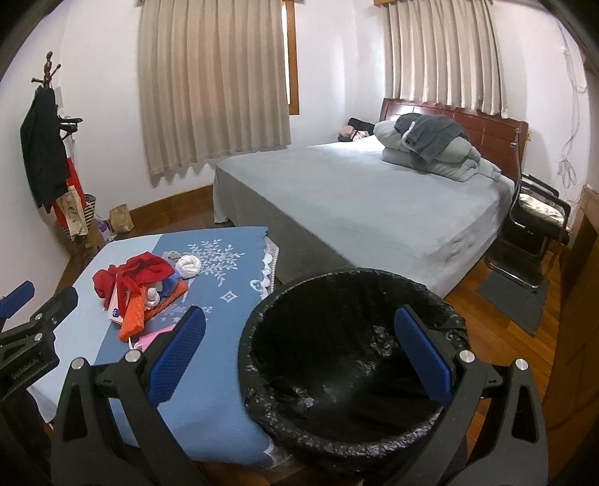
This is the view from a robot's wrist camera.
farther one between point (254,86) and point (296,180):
point (254,86)
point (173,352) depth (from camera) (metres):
0.077
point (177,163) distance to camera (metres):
1.874
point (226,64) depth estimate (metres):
1.615
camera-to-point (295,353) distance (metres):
0.391
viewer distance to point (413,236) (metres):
0.626
